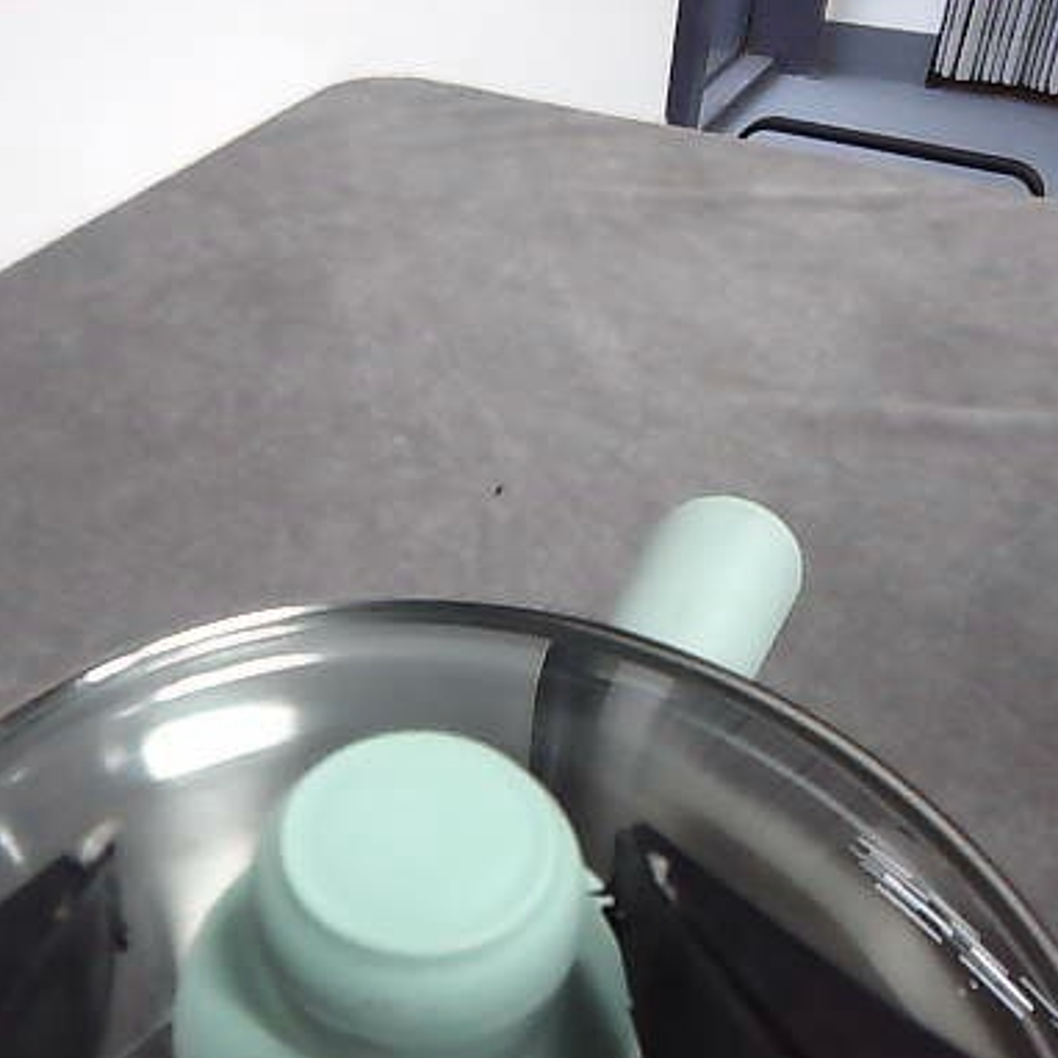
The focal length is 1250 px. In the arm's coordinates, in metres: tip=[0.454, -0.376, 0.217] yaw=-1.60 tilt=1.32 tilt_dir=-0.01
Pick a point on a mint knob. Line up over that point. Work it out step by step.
Mint knob: at (416, 887)
Spot straight below the gripper: (379, 871)
Offset right in the picture ≈ 0.004 m
Offset up in the picture ≈ -0.010 m
Picture right, in the arm's axes = (cos(yaw), sin(yaw)) = (cos(-1.60), sin(-1.60)) = (-0.029, -1.000)
Picture up, in the arm's axes = (-sin(yaw), cos(yaw)) = (1.000, -0.029)
Move = offset right × picture right + offset up × picture up = 0.004 × (-0.029, -1.000) + (-0.010) × (1.000, -0.029) = (-0.010, -0.004) m
Target = tip + move = (0.454, -0.376) + (-0.010, -0.004) = (0.444, -0.380) m
Length of the move = √((-0.010)² + (-0.004)²) = 0.011 m
Lined up to begin with (within 0.02 m)? 0.011 < 0.02, so yes
